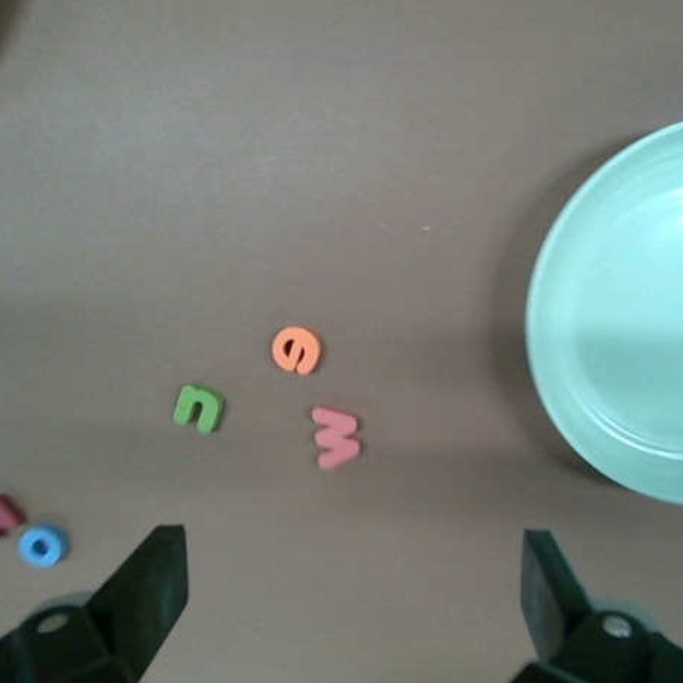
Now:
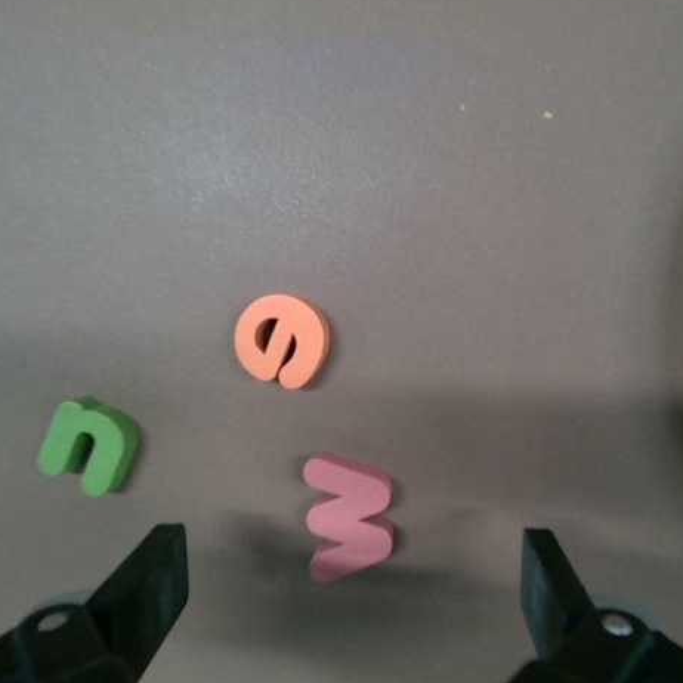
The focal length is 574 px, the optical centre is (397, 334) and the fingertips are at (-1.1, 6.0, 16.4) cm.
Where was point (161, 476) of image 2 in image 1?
[237, 421]
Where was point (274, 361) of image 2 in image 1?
[293, 361]
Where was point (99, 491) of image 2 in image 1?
[207, 430]
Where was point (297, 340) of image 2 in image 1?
[305, 350]
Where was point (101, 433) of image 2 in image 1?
[205, 401]
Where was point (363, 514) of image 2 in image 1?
[343, 434]
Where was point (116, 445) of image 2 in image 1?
[214, 407]
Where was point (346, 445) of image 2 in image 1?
[332, 400]
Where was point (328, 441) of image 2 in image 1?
[323, 399]
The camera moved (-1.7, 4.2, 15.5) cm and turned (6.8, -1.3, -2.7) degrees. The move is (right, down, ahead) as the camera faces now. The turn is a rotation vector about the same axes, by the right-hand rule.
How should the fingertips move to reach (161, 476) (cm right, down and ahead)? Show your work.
Same point in image 1: (237, 421)
Lens distortion: small
Without the rotation = (237, 421) rotated by (-6.8, 1.3, 2.7) degrees = (242, 484)
Parallax in x = 242 - 161 = 81 px
Pixels from centre = 242 - 397 = -155 px
Depth = (focal length · move right - pixels from centre · move ahead) / parallax = (574 · (-1.7) - (-155) · 15.5) / 81 = (-975.8 - (-2402.5)) / 81 = 1426.7 / 81 = 17.6 cm
Right of the camera = (x - centre x) · depth / focal length = (161 - 397) · 17.6 / 574 = -7.2 cm
Down from the camera = (y - centre y) · depth / focal length = (476 - 334) · 17.6 / 574 = 4.4 cm
From the fingertips = (right, down, depth) - fingertips = (-7.2, 4.4, 17.6) - (-1.1, 6.0, 16.4) = (-6.1, -1.6, 1.2) cm
Between the fingers? no
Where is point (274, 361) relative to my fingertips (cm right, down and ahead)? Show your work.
Same point in image 1: (293, 361)
Lens distortion: small
Without the rotation = (293, 361) rotated by (-6.8, 1.3, 2.7) degrees = (302, 425)
Parallax in y = 425 - 361 = 64 px
Pixels from centre = 425 - 334 = 91 px
Depth = (focal length · move down - pixels from centre · move ahead) / parallax = (574 · 4.2 - 91 · 15.5) / 64 = (2410.8 - 1410.5) / 64 = 1000.3 / 64 = 15.6 cm
Right of the camera = (x - centre x) · depth / focal length = (274 - 397) · 15.6 / 574 = -3.3 cm
Down from the camera = (y - centre y) · depth / focal length = (361 - 334) · 15.6 / 574 = 0.7 cm
From the fingertips = (right, down, depth) - fingertips = (-3.3, 0.7, 15.6) - (-1.1, 6.0, 16.4) = (-2.2, -5.3, -0.8) cm
Between the fingers? no
